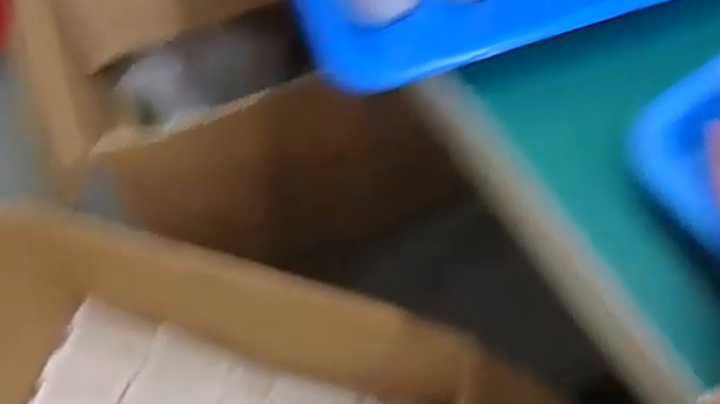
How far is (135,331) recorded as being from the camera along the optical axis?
0.966m

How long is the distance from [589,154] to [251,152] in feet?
1.327

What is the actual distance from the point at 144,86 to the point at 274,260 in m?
0.351

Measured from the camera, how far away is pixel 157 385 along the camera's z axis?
912 mm

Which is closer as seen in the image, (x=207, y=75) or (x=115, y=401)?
(x=115, y=401)

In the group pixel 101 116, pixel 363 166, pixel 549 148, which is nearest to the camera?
pixel 549 148

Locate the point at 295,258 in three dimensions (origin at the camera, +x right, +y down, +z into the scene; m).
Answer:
(-0.074, 0.064, 0.939)

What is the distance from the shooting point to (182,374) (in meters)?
0.914

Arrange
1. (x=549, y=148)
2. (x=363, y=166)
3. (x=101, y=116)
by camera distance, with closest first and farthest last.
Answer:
(x=549, y=148) < (x=363, y=166) < (x=101, y=116)

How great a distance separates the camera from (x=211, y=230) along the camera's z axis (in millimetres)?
916

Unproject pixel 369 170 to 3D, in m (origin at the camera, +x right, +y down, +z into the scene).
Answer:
(0.010, -0.035, 0.890)

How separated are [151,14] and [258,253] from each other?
1.183 feet

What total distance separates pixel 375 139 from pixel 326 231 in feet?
0.420

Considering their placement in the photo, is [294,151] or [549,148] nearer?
[549,148]

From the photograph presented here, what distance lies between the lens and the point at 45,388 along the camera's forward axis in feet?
3.035

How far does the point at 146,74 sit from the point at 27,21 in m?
0.221

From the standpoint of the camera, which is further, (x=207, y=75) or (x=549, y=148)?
(x=207, y=75)

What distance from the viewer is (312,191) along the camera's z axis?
2.980 ft

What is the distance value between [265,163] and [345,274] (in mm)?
161

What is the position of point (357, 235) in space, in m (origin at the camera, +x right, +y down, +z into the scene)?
(-0.002, 0.038, 0.925)

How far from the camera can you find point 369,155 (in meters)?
0.880

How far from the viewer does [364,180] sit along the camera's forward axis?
896mm

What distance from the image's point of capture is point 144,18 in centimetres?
104.5
